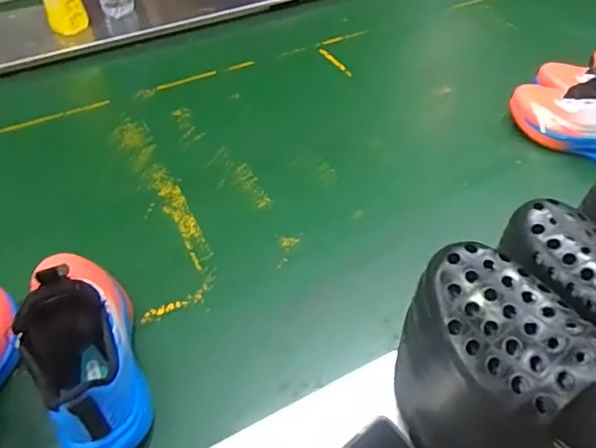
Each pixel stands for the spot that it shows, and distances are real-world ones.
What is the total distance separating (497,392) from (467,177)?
0.436 m

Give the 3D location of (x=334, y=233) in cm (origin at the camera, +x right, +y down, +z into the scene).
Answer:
(4.5, 0.8, 65.9)

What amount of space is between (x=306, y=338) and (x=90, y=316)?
21.8cm

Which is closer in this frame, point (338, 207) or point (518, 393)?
point (518, 393)

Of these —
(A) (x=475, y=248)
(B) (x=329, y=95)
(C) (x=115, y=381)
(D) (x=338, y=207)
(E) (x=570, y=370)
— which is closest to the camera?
(E) (x=570, y=370)

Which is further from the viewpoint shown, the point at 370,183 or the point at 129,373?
the point at 370,183

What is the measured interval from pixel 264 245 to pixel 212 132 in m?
0.300

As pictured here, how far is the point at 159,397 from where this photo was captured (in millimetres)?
539

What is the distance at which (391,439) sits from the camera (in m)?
0.429

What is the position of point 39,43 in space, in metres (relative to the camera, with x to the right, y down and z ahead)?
(-0.498, -0.352, 1.001)

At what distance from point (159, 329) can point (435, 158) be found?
44.0 cm

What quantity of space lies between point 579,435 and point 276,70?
77.4 centimetres

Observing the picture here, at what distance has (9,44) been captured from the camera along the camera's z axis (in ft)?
3.263

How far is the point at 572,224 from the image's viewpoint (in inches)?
15.58

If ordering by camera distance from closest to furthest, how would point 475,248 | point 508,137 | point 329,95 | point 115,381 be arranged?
point 475,248
point 115,381
point 508,137
point 329,95

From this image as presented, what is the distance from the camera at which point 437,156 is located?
75.9 centimetres

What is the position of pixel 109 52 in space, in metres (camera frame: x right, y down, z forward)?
(-0.377, -0.347, 1.035)

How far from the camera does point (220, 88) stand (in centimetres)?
89.5

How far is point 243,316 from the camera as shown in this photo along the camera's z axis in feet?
1.942

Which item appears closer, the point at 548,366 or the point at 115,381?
the point at 548,366

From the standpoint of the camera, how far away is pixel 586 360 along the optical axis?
0.299 m

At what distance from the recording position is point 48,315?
0.458m

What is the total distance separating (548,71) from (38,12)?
0.986 m
